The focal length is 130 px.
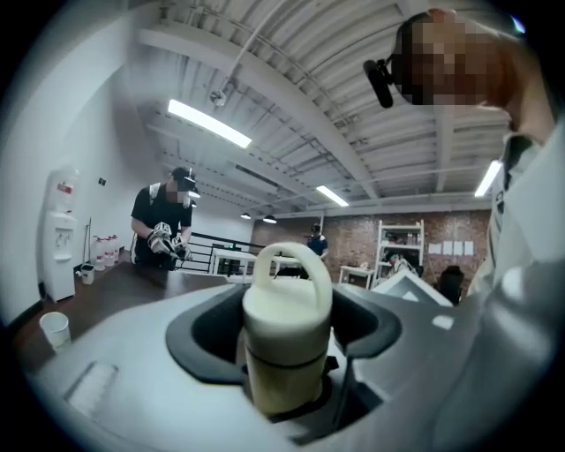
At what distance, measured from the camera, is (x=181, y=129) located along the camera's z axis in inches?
68.54

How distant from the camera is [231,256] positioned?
2095mm

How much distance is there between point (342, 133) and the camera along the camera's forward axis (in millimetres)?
1714

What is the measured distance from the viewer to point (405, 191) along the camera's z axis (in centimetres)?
262.7

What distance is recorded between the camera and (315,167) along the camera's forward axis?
2759mm

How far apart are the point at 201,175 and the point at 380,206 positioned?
16.957 feet

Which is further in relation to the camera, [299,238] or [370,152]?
[299,238]

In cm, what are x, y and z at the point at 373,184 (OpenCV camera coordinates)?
(203.8, -87.4, 266.7)

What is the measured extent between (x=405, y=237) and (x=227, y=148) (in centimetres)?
426.3

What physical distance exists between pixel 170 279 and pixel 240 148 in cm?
262.9

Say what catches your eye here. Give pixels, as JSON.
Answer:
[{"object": "loop-handled lid", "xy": [286, 282]}, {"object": "bottle", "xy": [284, 353]}]

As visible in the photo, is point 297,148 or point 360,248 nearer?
point 297,148

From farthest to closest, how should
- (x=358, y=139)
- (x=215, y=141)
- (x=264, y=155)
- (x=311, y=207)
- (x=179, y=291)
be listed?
(x=311, y=207)
(x=264, y=155)
(x=215, y=141)
(x=358, y=139)
(x=179, y=291)

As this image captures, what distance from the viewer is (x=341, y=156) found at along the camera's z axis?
5.910 ft

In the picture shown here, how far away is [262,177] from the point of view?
10.668ft

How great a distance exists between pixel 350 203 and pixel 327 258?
71.00 inches

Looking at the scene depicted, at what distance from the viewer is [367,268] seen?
305.6cm

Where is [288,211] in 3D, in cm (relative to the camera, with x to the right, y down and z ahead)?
(14.9, -44.8, 547.1)
